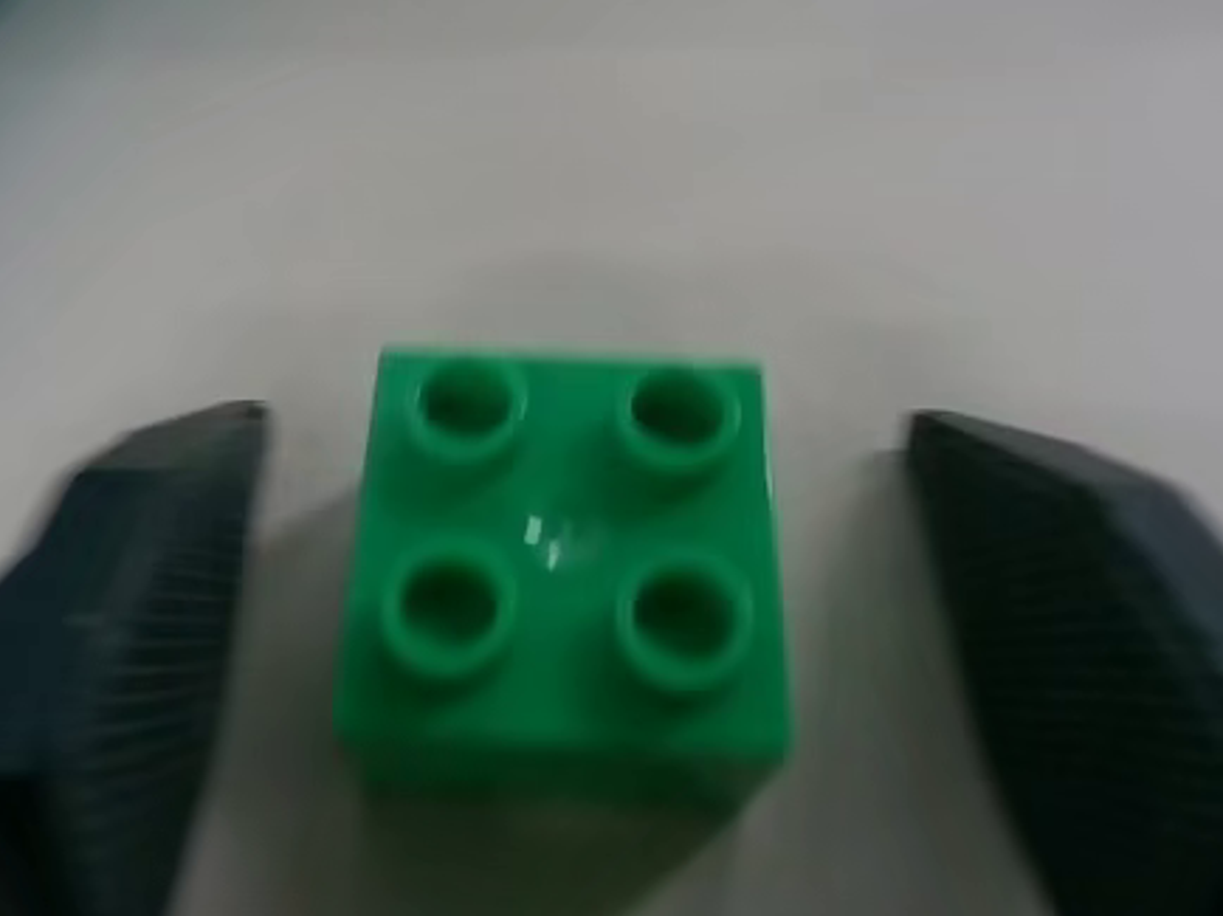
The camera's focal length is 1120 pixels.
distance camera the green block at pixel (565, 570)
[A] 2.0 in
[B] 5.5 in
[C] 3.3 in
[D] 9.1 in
[C] 3.3 in
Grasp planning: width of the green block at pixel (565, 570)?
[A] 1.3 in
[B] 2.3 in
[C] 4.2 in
[A] 1.3 in
